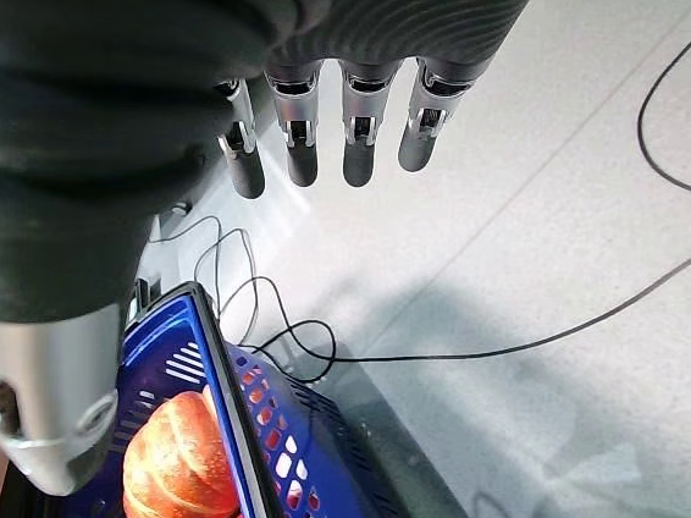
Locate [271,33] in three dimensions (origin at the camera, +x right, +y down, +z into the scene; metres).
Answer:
(-0.012, -0.036, 0.063)

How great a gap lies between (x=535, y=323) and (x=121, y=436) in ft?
1.952

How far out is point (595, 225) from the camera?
0.593 metres

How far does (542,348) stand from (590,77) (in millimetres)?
518

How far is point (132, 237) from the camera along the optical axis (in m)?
0.064

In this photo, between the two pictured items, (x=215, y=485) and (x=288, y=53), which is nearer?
(x=288, y=53)

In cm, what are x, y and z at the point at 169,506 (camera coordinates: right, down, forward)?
(-17.9, 25.2, 37.7)

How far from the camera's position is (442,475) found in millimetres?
533

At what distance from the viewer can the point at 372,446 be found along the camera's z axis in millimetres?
610

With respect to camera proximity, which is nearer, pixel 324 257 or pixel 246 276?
pixel 324 257

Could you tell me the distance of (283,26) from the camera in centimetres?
6.4

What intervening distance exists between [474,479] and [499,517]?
4.9 centimetres

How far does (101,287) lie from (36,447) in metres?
0.032

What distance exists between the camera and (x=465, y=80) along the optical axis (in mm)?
124

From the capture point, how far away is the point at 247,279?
3.606 ft

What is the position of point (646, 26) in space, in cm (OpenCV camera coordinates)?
(52.9, -40.8, 71.4)

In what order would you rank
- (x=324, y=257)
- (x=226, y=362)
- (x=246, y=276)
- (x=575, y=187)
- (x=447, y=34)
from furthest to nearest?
(x=246, y=276), (x=324, y=257), (x=575, y=187), (x=226, y=362), (x=447, y=34)

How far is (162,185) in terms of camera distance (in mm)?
63

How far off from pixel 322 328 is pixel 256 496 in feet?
1.926

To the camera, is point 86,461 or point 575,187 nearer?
point 86,461

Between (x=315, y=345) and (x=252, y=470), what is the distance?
565 mm

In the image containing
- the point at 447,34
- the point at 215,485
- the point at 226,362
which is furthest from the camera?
the point at 215,485

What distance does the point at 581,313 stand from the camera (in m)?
0.540
